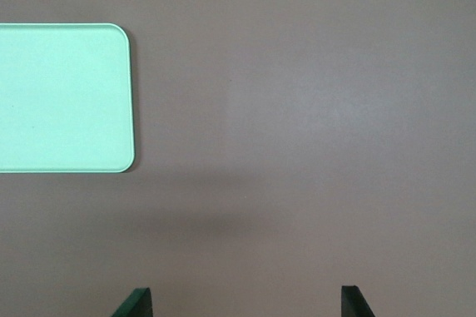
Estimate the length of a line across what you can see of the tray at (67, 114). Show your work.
True size: about 26.6 cm
Edges: (66, 24), (66, 171)
Apparent size = 171 - 24 = 147 px
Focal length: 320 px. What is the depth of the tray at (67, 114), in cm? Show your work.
Depth = focal length * true size / apparent size = 320 * 26.6 / 147 = 57.9 cm
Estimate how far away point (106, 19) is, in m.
0.57
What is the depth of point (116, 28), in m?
0.57
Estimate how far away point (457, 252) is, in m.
0.61
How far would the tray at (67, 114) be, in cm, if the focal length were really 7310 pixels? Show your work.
Depth = focal length * true size / apparent size = 7310 * 26.6 / 147 = 1322.8 cm
